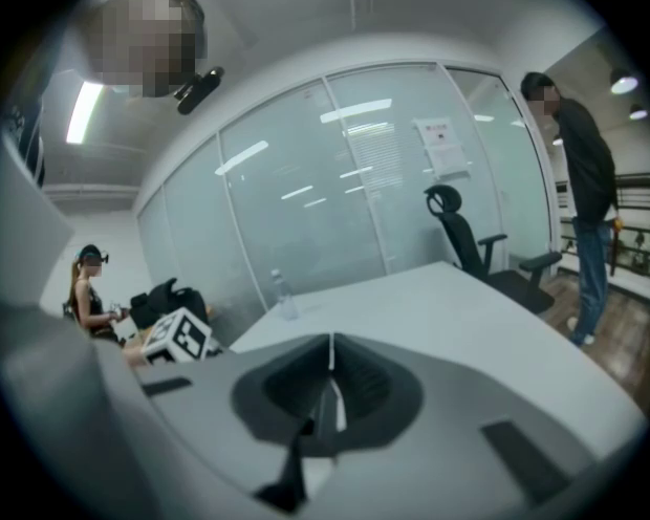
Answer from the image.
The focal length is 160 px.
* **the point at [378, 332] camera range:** 0.421 metres
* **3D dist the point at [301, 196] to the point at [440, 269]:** 0.998 metres
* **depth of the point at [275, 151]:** 1.065 metres
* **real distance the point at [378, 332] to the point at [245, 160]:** 1.504 metres
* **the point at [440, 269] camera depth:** 0.651 metres
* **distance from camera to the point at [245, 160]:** 1.123 metres
